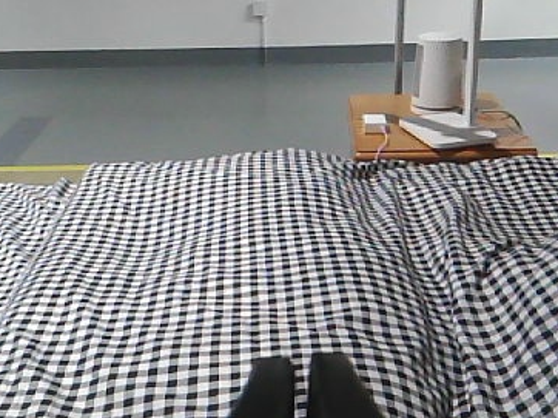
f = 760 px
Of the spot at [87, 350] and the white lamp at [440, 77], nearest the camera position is the spot at [87, 350].
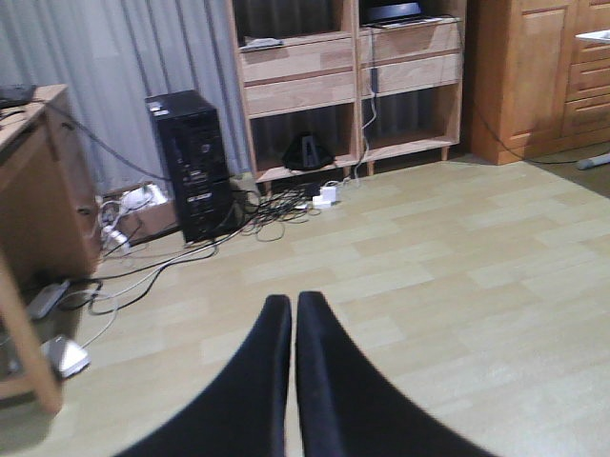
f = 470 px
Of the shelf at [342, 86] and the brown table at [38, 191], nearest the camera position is the brown table.
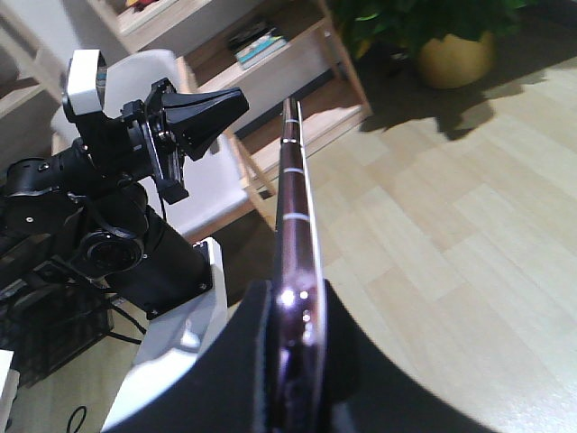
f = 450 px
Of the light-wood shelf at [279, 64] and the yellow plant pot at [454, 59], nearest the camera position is the yellow plant pot.
